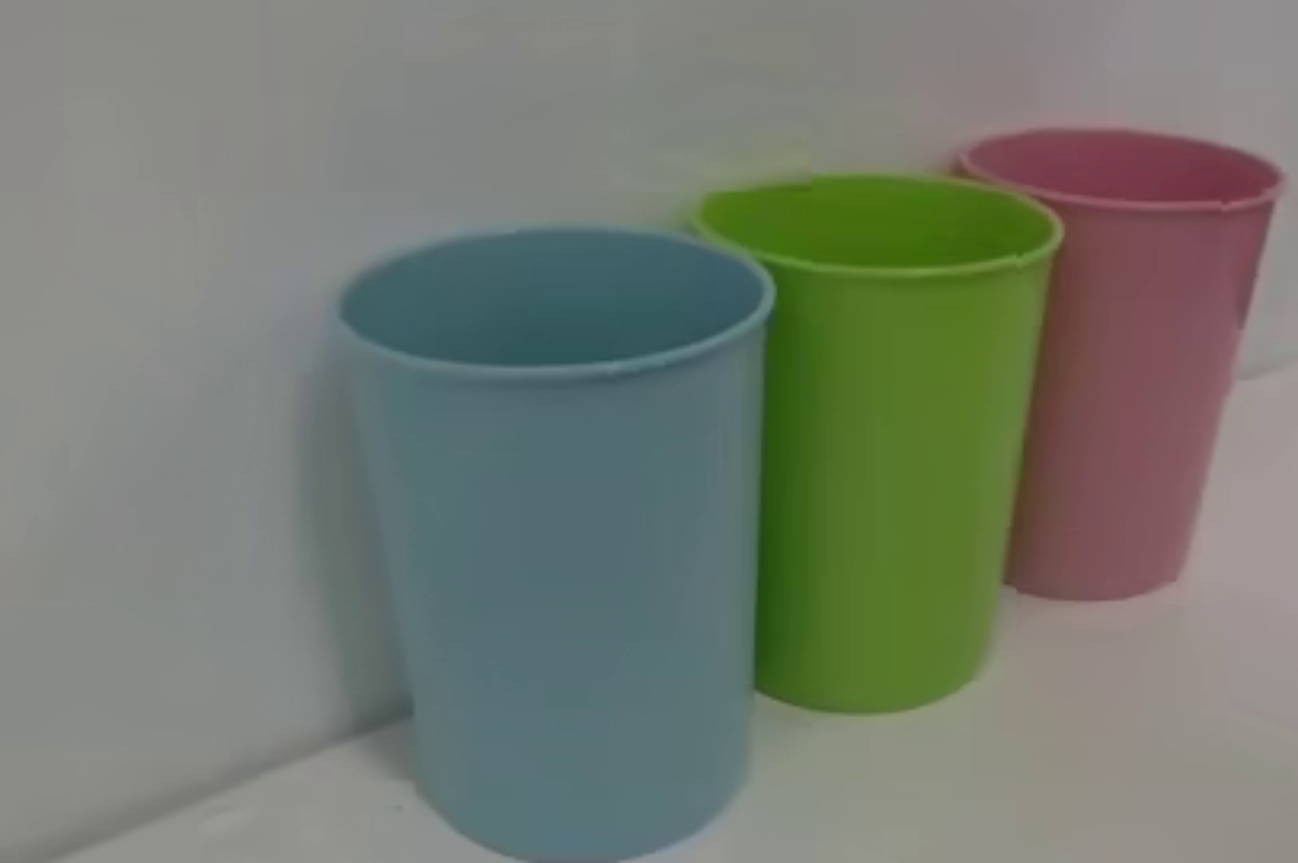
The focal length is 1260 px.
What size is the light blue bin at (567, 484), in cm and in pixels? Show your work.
Physical span: about 26.5 cm
Edges: (525, 853), (560, 231)
Apparent span = sqrt((560 - 525)^2 + (853 - 231)^2) = 623 px
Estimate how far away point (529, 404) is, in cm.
41.2
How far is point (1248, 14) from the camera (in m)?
0.787
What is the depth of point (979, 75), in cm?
67.2
